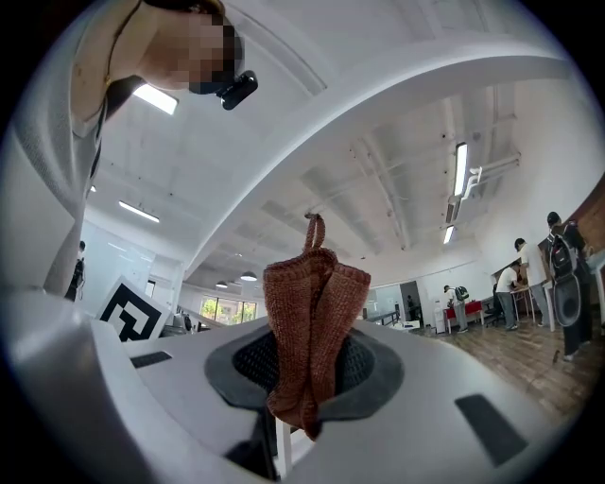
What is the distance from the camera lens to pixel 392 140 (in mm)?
1952

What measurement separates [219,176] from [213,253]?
4.670m

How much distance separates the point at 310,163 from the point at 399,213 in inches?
143.48

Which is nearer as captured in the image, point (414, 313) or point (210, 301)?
point (414, 313)

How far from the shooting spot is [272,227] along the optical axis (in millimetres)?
4679

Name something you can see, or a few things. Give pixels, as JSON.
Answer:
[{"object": "rust-brown knitted cloth", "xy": [312, 322]}]

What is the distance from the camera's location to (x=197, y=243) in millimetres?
4887

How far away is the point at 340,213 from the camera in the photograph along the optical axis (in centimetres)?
386.3

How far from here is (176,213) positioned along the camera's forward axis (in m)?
3.796

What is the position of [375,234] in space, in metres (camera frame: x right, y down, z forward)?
(2.527, -0.360, 4.916)

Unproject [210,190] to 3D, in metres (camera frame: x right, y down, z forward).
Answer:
(-2.563, -1.450, 3.266)

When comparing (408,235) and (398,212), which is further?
(408,235)

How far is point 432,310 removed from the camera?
14.376 ft

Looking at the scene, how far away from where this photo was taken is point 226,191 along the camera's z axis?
335.1 cm

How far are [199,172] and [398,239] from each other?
6.805 m

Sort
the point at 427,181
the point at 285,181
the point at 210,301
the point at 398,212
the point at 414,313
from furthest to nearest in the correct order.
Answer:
1. the point at 210,301
2. the point at 414,313
3. the point at 398,212
4. the point at 427,181
5. the point at 285,181

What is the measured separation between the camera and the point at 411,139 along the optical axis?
1.855 meters

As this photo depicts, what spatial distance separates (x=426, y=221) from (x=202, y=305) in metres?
11.235
